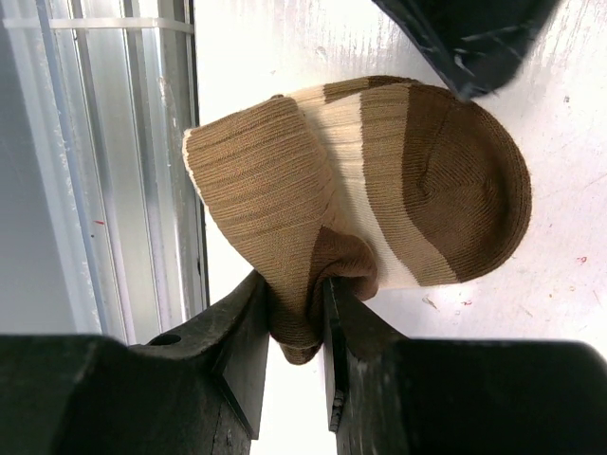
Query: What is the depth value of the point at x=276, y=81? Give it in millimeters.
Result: 146 mm
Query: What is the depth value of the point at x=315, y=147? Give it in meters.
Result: 0.123 m
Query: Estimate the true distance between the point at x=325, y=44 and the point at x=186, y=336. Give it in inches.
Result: 4.4 in
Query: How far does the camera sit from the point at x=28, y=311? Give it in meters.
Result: 0.261 m
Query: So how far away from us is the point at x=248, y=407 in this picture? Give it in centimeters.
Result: 9.6 cm
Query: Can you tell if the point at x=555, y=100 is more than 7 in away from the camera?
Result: no
